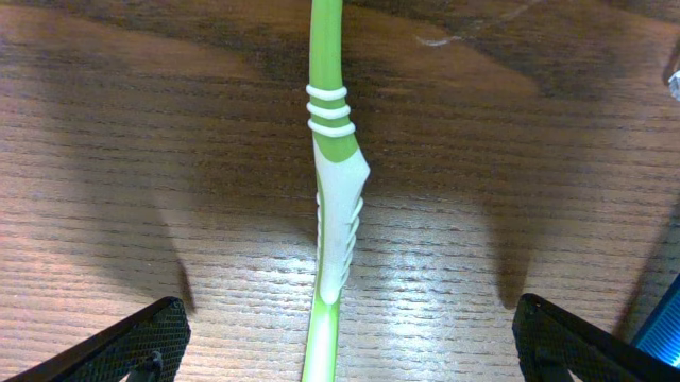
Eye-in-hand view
My fingers need to get to the toothbrush. Left or right, up or down, forward or back, by how much each? Answer in a sentence.
The gripper-frame move from the fingertips to the toothbrush is 0.1 cm to the right, 4.5 cm up and 0.4 cm back.
